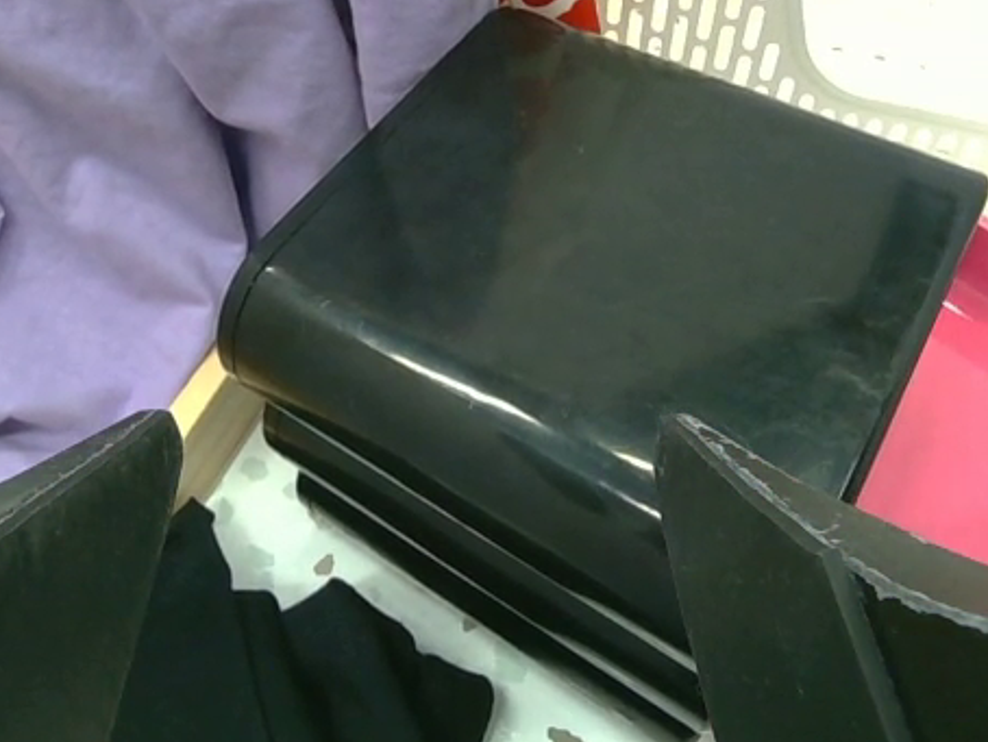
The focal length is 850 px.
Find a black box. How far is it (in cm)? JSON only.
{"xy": [623, 266], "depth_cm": 26.0}
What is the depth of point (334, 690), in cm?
31.2
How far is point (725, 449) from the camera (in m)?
0.121
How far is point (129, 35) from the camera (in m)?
0.326
